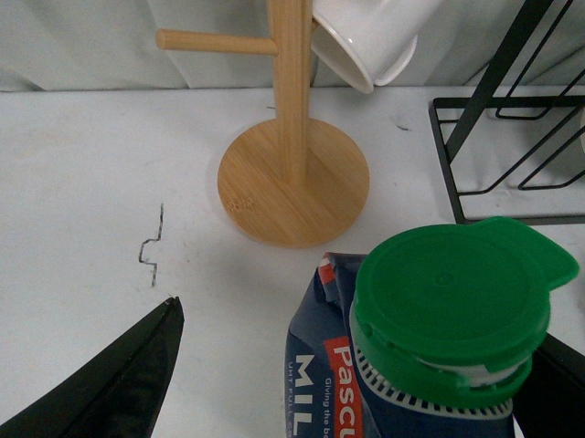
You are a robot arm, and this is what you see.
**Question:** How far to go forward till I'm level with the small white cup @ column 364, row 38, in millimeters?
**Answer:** 124 mm

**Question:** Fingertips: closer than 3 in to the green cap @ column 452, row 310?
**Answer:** Yes

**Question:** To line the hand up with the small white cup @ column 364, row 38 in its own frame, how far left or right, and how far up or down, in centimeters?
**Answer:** Right: 2.7 cm, then up: 5.9 cm

